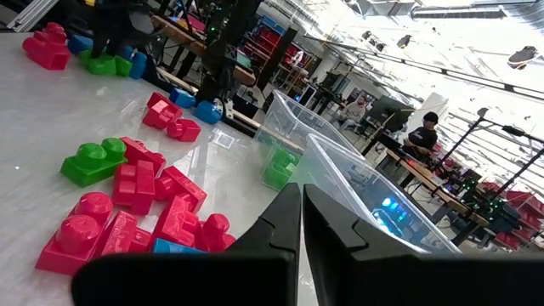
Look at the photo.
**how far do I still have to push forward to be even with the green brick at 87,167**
17.6 cm.

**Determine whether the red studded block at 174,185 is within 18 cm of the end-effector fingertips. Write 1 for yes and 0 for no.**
0

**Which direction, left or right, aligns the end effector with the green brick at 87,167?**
Left.

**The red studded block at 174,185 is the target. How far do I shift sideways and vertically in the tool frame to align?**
Left by 13.2 cm, down by 10.5 cm.

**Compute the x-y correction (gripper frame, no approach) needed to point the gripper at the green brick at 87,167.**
Left by 21.0 cm, down by 6.3 cm.

